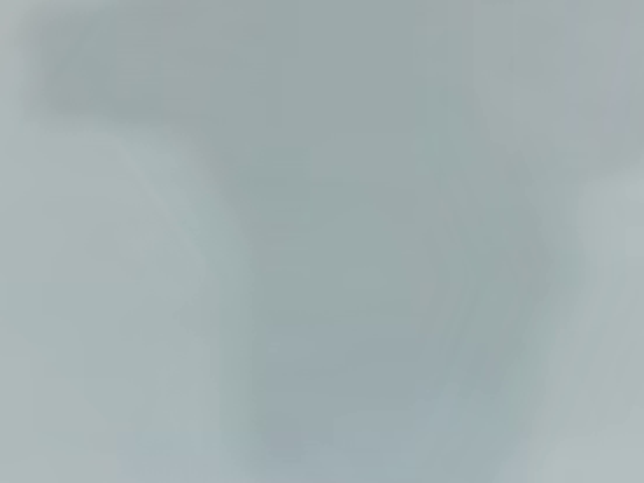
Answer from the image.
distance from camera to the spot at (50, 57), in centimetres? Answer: Relative to the camera, the spot at (50, 57) sits at a depth of 27.0 centimetres.
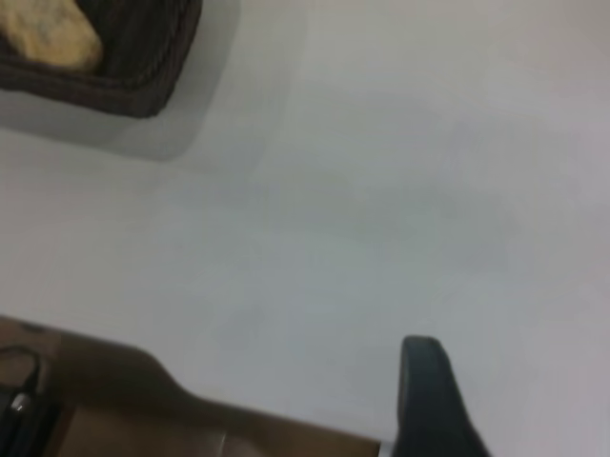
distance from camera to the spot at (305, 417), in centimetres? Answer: Relative to the camera, the spot at (305, 417) sits at a depth of 42.7 centimetres.
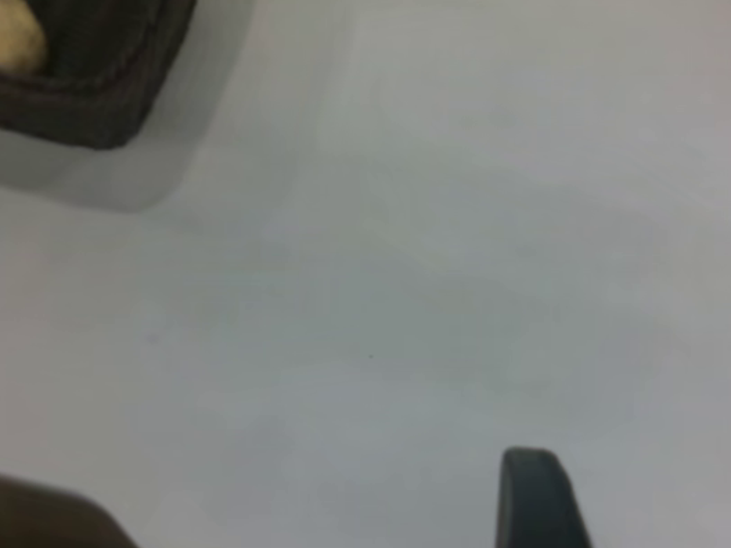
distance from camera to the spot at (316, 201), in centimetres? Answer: Relative to the camera, the spot at (316, 201) sits at a depth of 49.2 centimetres.
